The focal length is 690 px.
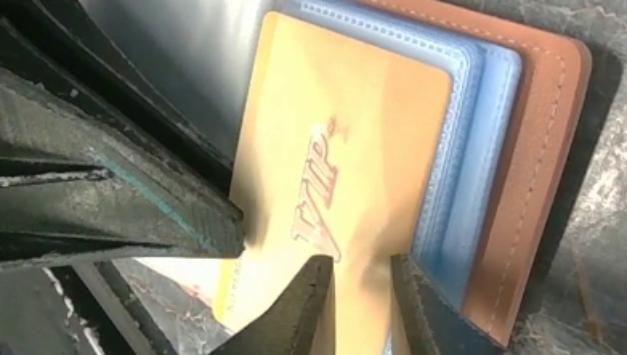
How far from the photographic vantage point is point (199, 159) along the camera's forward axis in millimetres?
180

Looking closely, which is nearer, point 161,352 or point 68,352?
point 161,352

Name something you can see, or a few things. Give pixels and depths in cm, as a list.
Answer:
- orange-yellow card [342, 146]: 15.6 cm
- blue sleeves [481, 122]: 13.4 cm

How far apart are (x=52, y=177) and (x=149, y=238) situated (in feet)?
0.09

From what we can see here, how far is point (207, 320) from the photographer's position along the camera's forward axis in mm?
224

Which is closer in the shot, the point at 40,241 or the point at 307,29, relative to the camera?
the point at 307,29

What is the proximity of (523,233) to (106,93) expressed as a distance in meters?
0.10

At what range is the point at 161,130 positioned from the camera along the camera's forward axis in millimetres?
177

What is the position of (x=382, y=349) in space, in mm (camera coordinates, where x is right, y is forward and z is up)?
(16, 158, -40)

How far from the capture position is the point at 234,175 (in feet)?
0.59

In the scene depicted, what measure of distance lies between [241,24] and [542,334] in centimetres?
10.8

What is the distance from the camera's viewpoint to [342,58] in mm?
153

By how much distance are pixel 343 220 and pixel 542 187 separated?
0.05m

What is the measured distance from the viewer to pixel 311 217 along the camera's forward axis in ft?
0.54

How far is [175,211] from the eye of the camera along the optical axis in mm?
171

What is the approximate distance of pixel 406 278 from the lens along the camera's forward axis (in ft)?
0.40

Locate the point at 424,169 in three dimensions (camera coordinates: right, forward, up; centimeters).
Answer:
(2.3, 14.3, 0.2)

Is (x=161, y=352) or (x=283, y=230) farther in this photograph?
(x=161, y=352)
